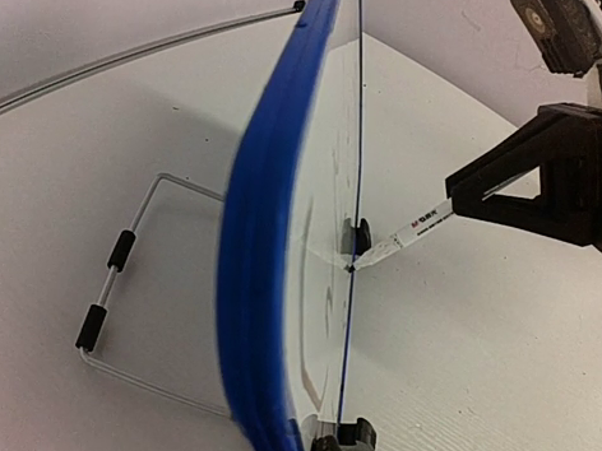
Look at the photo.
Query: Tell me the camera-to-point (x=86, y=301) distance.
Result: It's roughly 24.8 cm from the lens.
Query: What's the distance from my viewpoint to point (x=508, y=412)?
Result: Maybe 28.2 cm.
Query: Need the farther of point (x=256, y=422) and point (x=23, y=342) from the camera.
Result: Probably point (x=23, y=342).
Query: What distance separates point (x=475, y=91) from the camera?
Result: Looks like 71.5 cm.
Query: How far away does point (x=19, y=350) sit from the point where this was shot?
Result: Close to 21.1 cm.
